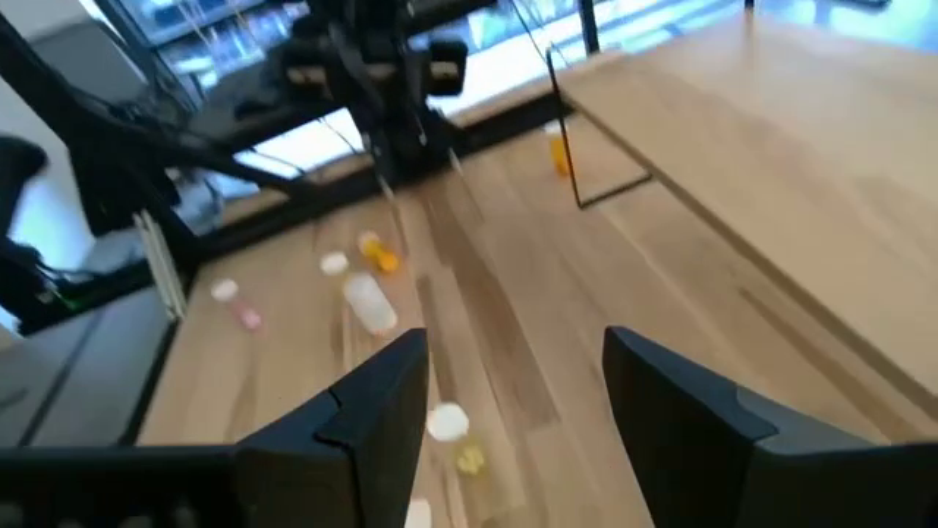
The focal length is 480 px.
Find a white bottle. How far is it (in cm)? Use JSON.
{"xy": [362, 294], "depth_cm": 45.4}
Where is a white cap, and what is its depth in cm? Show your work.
Location: (447, 420)
Opposite edges: (447, 404), (447, 440)
Apparent size = 440 - 404 = 36 px
Actual size ≈ 3.0 cm
Depth = focal length × actual size / apparent size = 480 × 3.0 / 36 = 40.0 cm
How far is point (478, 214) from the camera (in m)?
0.60
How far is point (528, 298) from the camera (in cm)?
46.7
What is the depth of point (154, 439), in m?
0.47
